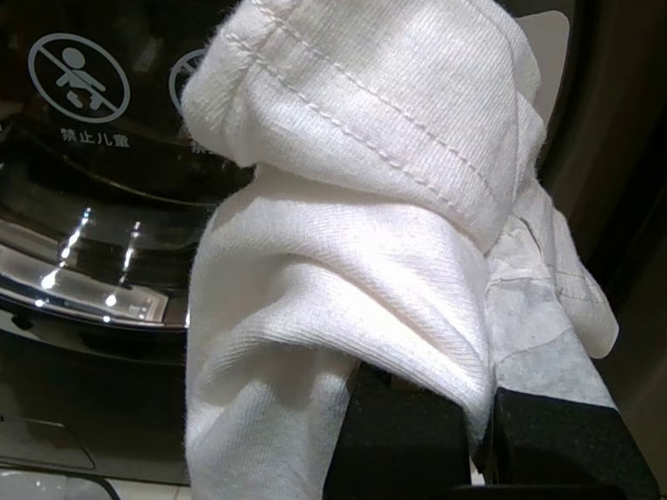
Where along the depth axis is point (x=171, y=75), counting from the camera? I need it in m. 0.321 m
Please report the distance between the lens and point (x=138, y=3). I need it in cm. 29.6 cm
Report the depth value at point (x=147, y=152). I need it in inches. 14.2 in
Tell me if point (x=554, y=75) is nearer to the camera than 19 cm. no
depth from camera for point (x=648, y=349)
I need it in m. 0.429 m
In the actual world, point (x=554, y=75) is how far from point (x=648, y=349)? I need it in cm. 26.0 cm
